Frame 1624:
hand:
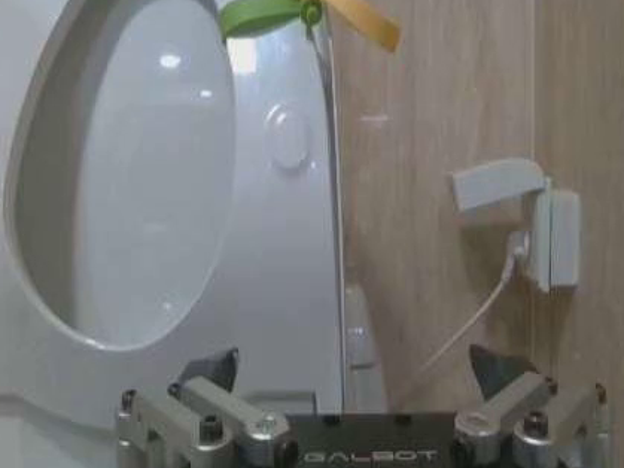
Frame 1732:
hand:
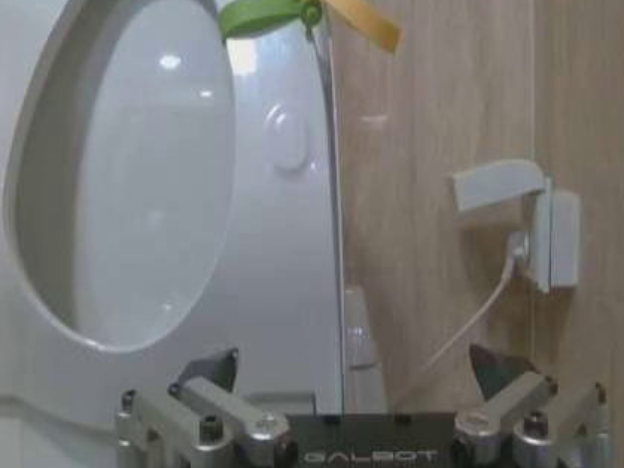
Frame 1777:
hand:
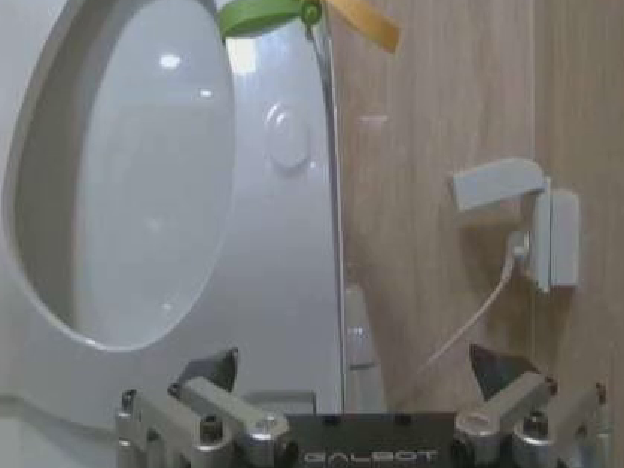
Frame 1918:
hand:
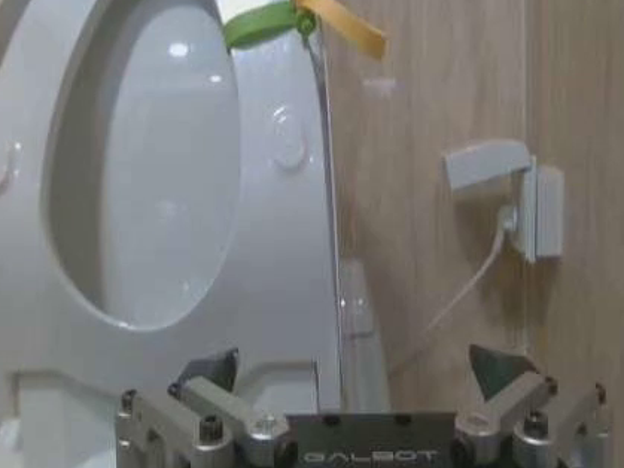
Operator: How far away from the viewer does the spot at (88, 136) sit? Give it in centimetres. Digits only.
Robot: 54.2
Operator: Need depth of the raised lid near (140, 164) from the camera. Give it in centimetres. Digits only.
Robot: 55.2
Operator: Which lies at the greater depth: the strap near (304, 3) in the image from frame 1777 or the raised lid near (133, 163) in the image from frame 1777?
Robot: raised lid
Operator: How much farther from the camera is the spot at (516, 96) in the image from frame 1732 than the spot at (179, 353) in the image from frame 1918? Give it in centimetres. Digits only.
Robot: 24.1
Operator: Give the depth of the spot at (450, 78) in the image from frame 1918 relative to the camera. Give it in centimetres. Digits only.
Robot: 78.0
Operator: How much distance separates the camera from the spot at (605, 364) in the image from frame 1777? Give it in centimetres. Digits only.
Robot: 54.5
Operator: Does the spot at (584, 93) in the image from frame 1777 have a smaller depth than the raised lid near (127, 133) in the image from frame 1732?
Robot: No.
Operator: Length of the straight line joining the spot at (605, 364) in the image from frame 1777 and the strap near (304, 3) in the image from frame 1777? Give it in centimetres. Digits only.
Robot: 45.6
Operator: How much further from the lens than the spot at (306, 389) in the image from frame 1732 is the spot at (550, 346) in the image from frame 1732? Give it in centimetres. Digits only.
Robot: 27.0
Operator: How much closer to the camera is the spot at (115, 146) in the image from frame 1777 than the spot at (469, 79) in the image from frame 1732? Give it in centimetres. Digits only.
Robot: 24.2
